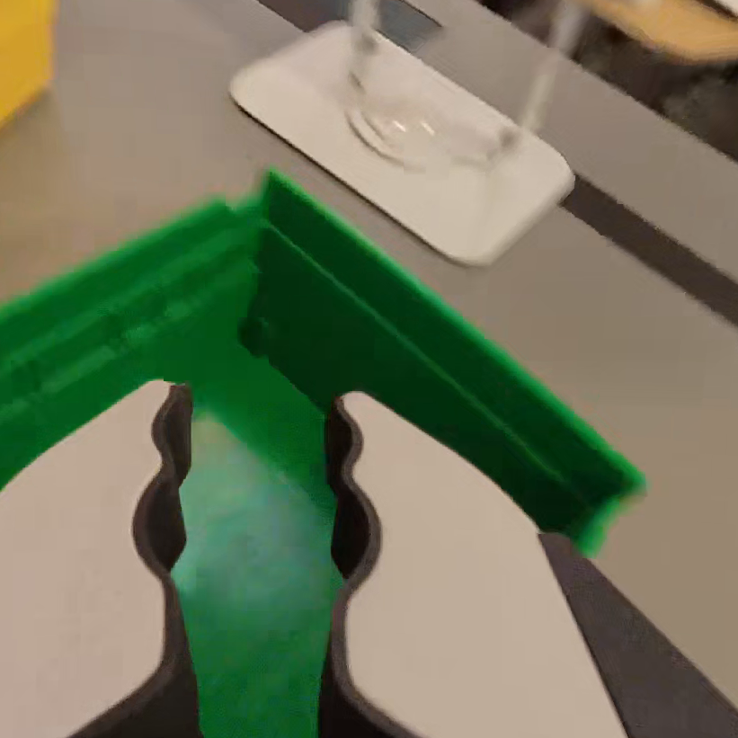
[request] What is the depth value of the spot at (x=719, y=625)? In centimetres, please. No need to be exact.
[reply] 40 cm
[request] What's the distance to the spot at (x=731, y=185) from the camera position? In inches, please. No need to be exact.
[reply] 26 in
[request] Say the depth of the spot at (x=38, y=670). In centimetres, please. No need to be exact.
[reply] 7 cm
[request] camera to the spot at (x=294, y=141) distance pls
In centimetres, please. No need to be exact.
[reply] 53 cm
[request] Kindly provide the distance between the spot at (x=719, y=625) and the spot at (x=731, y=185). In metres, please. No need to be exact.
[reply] 0.40 m
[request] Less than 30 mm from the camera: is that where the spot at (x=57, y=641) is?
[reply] no
